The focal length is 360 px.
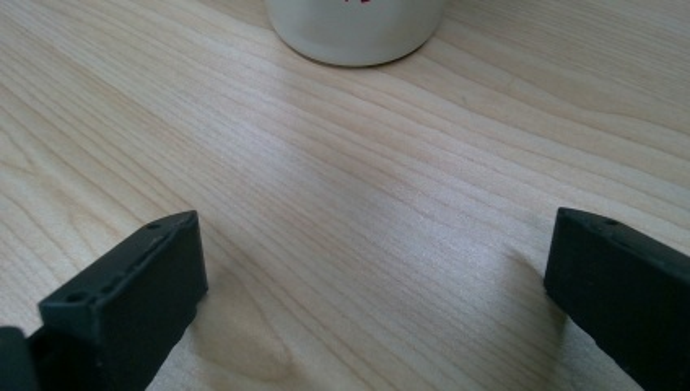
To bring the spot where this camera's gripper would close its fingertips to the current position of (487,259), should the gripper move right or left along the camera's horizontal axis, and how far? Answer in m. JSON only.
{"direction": "right", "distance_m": 0.032}

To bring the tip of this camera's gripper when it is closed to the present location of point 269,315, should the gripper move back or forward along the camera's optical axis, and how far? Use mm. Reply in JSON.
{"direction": "back", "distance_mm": 19}

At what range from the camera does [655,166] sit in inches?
4.50

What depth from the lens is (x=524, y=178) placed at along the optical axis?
11.2 centimetres

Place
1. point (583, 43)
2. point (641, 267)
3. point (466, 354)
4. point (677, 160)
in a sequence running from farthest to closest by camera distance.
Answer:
point (583, 43) > point (677, 160) > point (466, 354) > point (641, 267)

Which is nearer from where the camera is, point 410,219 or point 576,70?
point 410,219

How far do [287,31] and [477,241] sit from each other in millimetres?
101

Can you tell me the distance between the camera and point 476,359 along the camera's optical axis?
8.9 centimetres

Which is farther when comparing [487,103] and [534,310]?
[487,103]

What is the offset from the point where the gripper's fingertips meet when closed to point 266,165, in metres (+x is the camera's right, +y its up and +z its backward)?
(-0.034, 0.016, -0.002)

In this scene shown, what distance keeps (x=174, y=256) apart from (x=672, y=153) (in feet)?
0.500

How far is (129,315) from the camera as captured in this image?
5.6cm

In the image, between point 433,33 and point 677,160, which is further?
point 433,33

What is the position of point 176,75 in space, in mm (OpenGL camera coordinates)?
(-63, 45, -132)

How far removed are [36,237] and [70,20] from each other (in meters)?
0.098

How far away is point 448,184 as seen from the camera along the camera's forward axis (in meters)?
0.111

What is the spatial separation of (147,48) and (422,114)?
0.110m

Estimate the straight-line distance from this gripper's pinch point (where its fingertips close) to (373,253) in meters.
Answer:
0.015

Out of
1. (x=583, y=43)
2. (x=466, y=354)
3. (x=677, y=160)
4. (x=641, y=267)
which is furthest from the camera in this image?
(x=583, y=43)

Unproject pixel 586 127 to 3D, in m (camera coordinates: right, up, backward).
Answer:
(0.084, 0.023, -0.122)

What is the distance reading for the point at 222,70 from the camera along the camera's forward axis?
0.437 ft

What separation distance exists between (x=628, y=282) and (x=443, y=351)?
0.044m

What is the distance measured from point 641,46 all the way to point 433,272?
0.427ft

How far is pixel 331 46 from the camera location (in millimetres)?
127

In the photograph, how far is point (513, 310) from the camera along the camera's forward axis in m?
0.094

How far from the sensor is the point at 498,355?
0.292ft

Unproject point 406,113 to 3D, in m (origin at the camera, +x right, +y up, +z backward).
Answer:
(0.022, 0.029, -0.124)
